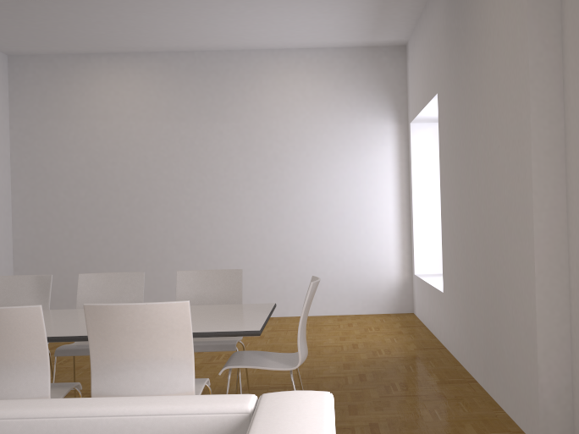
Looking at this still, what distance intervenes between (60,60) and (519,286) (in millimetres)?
7504

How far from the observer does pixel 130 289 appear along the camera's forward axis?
5.45m

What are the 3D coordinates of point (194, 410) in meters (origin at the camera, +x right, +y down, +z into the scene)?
(-0.22, 0.45, 1.75)

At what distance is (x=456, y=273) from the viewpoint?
6.41 meters

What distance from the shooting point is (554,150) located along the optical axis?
3.97m

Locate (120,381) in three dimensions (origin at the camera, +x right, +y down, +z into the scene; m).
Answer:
(-0.76, 0.75, 3.47)

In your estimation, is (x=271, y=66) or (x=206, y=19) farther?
(x=271, y=66)

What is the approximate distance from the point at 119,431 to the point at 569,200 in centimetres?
293

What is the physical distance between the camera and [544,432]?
397cm

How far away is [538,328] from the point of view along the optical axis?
3970mm

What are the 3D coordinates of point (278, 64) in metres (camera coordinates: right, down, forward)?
(-0.13, -1.99, 9.82)

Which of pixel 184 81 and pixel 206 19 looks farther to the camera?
pixel 184 81

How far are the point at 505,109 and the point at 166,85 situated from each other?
620cm

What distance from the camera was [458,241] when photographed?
20.6 feet

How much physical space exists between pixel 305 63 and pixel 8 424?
845cm

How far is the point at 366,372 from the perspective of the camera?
6129 millimetres

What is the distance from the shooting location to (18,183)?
393 inches

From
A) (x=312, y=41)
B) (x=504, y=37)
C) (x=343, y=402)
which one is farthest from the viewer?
(x=312, y=41)

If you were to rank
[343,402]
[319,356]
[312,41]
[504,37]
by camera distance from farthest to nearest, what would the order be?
[312,41] > [319,356] > [343,402] > [504,37]

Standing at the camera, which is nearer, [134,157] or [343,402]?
[343,402]

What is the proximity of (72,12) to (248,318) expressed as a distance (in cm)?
503

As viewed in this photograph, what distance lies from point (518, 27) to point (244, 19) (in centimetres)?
471

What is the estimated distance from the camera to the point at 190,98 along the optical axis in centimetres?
987
